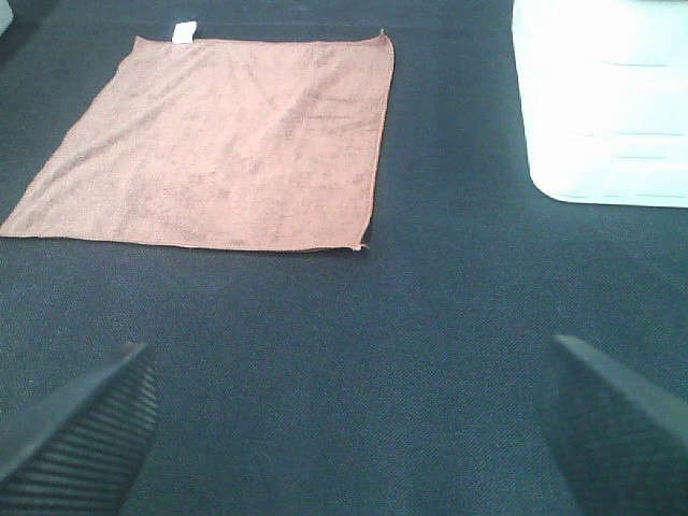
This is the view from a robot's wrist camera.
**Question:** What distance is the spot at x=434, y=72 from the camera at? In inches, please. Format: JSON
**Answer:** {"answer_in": 23.5}

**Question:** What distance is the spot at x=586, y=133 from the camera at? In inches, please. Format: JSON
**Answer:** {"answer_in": 15.8}

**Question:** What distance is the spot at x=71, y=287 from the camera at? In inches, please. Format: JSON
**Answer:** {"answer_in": 17.9}

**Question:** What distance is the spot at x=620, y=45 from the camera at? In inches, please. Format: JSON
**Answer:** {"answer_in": 13.4}

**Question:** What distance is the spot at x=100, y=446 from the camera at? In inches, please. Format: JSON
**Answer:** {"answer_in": 3.7}

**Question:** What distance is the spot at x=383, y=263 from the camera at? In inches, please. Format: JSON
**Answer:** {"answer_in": 17.5}

